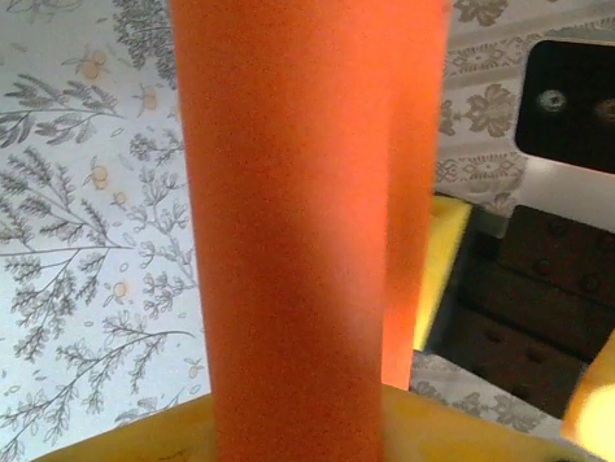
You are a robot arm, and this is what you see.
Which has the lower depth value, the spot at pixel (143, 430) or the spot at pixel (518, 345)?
the spot at pixel (143, 430)
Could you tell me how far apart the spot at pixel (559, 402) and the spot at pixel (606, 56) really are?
around 11.7 cm
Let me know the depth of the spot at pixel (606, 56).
around 15.8 cm
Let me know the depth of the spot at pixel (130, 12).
around 31.6 cm
